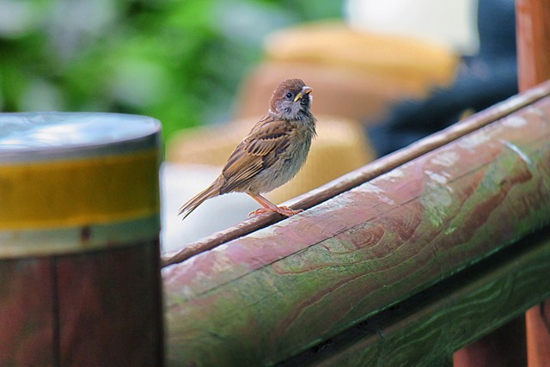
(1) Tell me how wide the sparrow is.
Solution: 6.2 cm
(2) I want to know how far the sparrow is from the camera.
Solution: 102.6 cm
